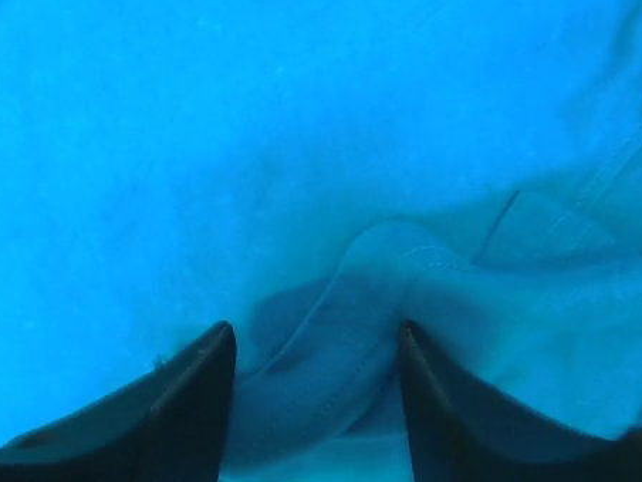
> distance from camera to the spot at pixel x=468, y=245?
15.3 centimeters
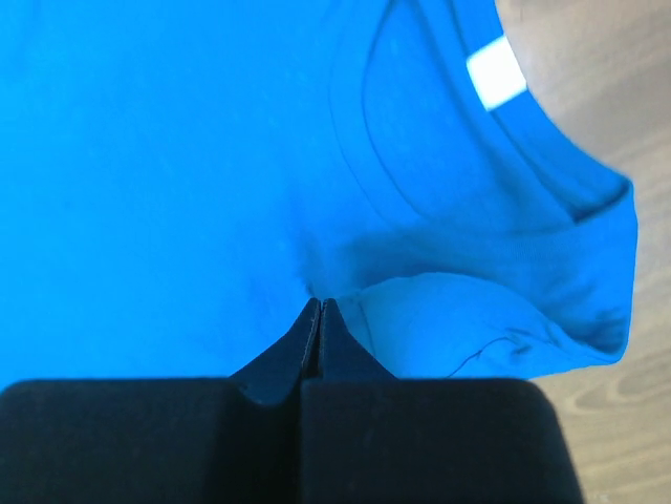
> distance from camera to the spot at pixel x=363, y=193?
22.8 centimeters
